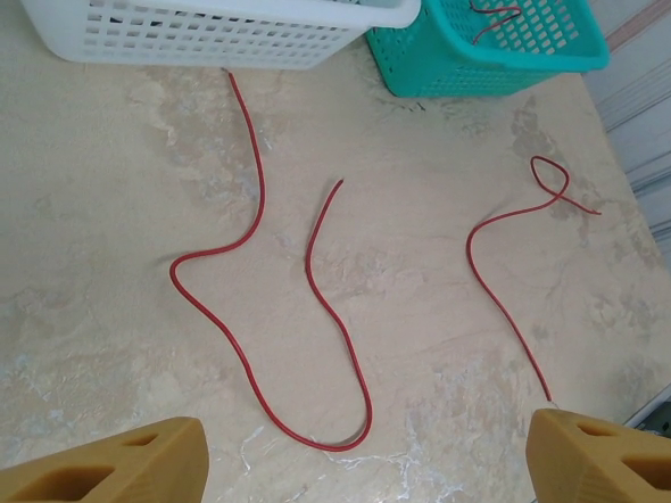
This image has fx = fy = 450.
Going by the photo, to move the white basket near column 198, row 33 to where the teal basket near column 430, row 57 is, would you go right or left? right
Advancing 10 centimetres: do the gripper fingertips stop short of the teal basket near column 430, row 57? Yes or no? Yes
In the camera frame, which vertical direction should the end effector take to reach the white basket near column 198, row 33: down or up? up
